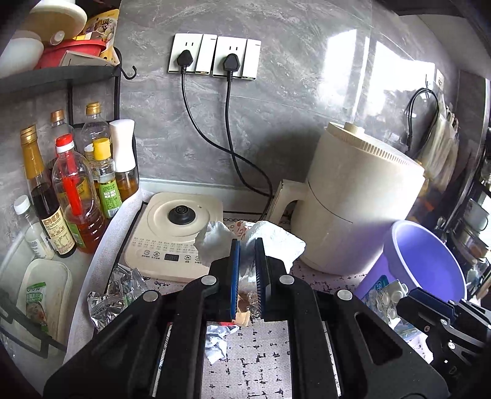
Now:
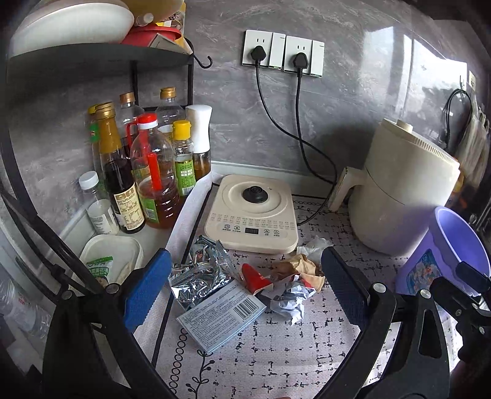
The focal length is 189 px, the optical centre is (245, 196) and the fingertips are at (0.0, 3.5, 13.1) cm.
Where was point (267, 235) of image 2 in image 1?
[188, 262]
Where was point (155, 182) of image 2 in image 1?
[74, 207]
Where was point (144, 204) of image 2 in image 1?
[70, 228]
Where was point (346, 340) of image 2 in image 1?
[283, 376]
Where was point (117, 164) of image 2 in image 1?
[43, 188]
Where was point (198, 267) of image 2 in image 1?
[109, 300]
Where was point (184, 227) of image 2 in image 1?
[107, 252]
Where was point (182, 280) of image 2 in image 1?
[97, 311]
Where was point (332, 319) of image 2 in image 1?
[265, 355]
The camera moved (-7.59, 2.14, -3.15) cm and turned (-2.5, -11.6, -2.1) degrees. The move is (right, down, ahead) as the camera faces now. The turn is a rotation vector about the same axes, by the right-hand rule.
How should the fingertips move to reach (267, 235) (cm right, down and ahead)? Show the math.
In image 1: (188, 262)
Lens distortion: too large to triangulate
Depth: about 32.7 cm
Right of the camera: about 4.0 cm
Down from the camera: about 6.9 cm
Offset = (right, down, depth) - fingertips = (4.0, 6.9, 32.7) - (0.0, 3.5, 13.1) = (4.0, 3.4, 19.6) cm
Between the fingers? no
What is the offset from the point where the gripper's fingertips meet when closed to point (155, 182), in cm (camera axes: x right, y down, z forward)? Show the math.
In image 1: (74, 207)
Lens distortion: too large to triangulate
Depth: about 29.2 cm
Right of the camera: about -15.1 cm
Down from the camera: about -2.4 cm
Offset = (right, down, depth) - fingertips = (-15.1, -2.4, 29.2) - (0.0, 3.5, 13.1) = (-15.1, -5.9, 16.1) cm
Between the fingers? no
